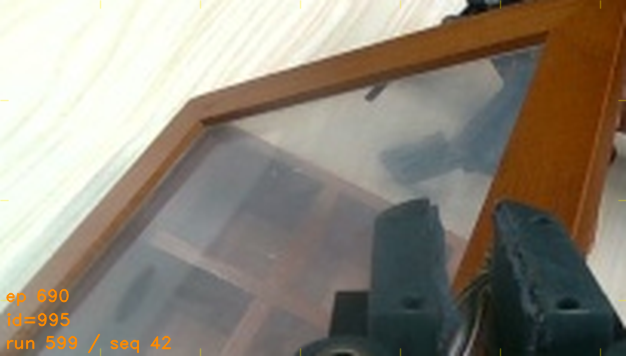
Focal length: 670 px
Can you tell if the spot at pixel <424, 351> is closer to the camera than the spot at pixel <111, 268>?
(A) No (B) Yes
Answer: (B) Yes
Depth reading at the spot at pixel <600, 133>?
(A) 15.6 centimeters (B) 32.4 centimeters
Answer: (A) 15.6 centimeters
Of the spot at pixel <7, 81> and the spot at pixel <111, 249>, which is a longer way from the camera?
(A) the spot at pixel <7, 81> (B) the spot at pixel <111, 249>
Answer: (A) the spot at pixel <7, 81>
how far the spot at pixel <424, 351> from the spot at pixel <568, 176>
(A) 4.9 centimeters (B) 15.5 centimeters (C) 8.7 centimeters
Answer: (C) 8.7 centimeters
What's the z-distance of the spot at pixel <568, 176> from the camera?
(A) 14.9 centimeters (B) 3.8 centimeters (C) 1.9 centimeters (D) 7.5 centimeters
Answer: (A) 14.9 centimeters
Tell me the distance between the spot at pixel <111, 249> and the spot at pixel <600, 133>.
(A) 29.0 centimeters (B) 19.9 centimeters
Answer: (B) 19.9 centimeters
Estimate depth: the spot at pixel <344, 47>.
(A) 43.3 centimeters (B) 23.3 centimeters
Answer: (A) 43.3 centimeters
